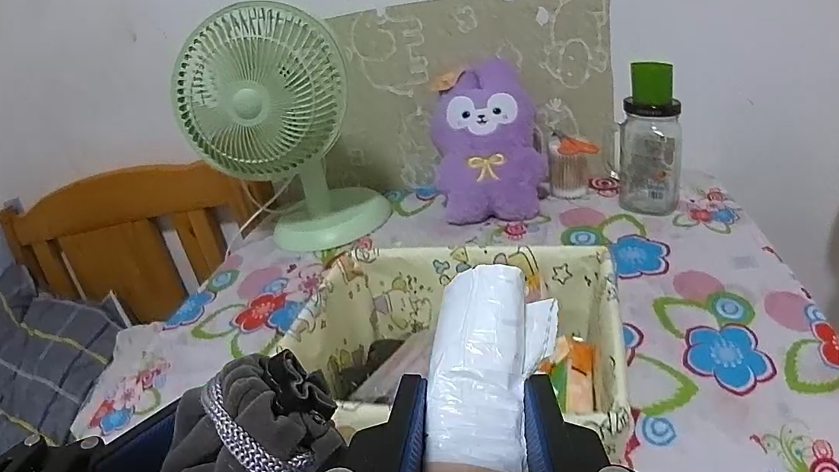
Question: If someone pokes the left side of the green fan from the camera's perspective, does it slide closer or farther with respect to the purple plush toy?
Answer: closer

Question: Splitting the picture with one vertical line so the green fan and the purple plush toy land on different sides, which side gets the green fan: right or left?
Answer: left

